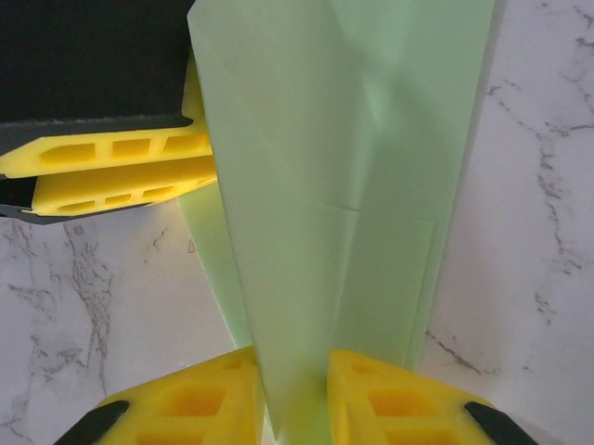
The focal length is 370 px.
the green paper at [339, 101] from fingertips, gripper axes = Right 1.1 cm / up 6.0 cm / forward 4.0 cm.
